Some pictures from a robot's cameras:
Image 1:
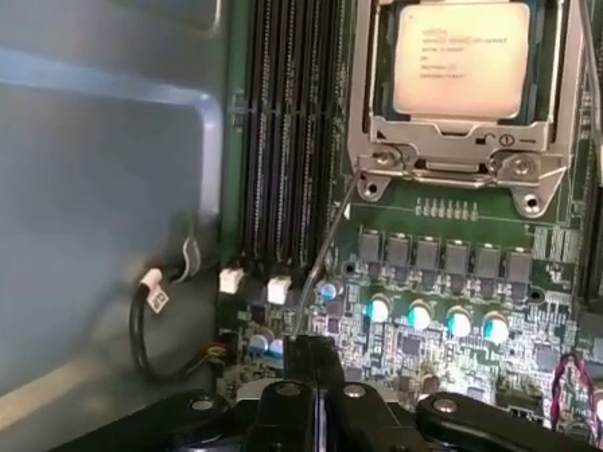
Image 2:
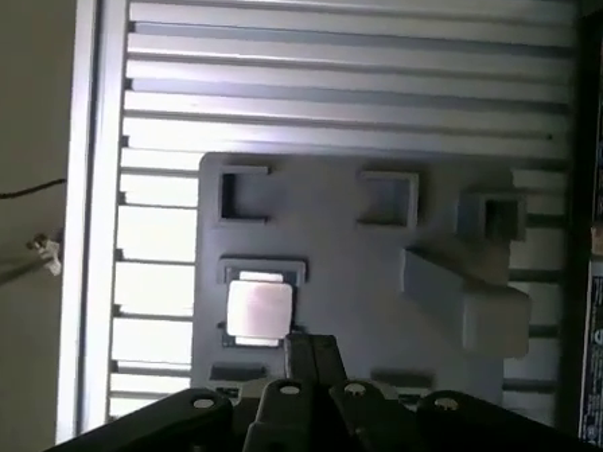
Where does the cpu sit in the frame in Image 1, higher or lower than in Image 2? higher
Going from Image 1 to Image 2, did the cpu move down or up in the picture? down
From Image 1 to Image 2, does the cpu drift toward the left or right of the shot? left
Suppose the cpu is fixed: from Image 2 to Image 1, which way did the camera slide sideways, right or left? left
